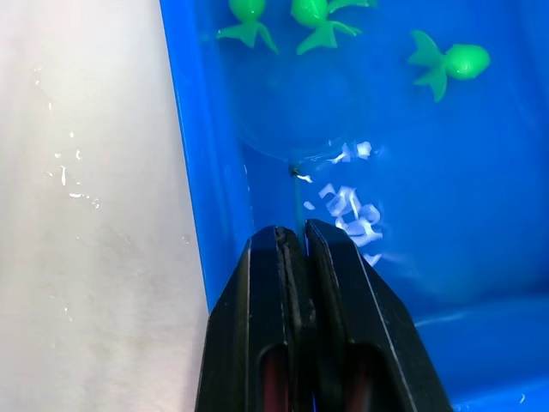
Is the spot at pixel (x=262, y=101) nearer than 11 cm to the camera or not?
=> no
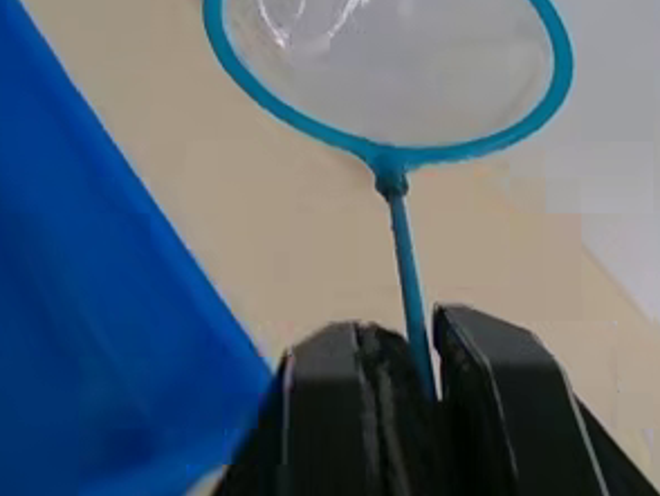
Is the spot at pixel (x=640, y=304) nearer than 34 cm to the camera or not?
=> no
